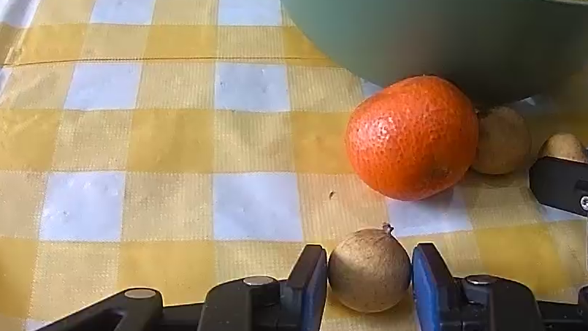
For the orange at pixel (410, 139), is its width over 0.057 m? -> no
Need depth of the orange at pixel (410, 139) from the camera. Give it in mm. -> 172 mm
